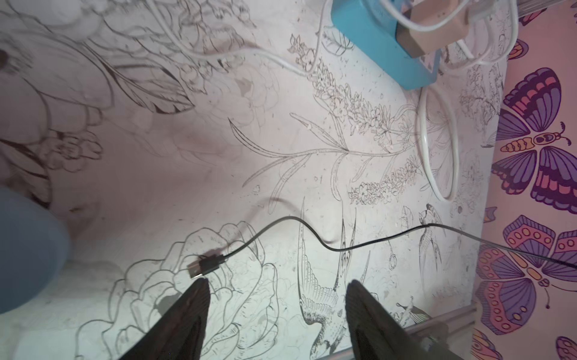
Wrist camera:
From the viewpoint of this photo, point (x=173, y=300) is 13.7 centimeters away.
Of point (x=296, y=65) and point (x=399, y=231), the camera is farther from point (x=399, y=231).
Comparing how far point (x=451, y=202) and point (x=98, y=180) are from the camera, the farther is point (x=451, y=202).
Seen from the camera, point (x=322, y=253) lies at a depth of 20.9 centimeters.
